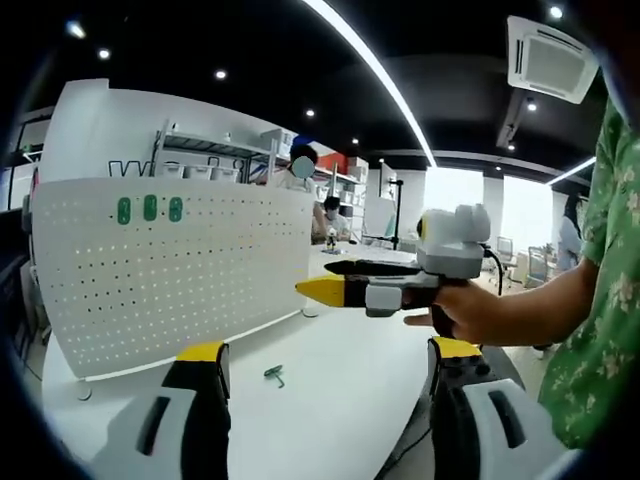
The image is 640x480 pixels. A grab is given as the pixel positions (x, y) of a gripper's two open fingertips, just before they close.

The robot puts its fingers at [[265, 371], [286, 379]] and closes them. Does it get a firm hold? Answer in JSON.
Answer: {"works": true}

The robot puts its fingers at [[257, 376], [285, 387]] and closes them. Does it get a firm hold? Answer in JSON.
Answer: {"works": false, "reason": "slips"}

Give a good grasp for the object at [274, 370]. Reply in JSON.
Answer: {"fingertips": [[263, 369], [290, 378]]}

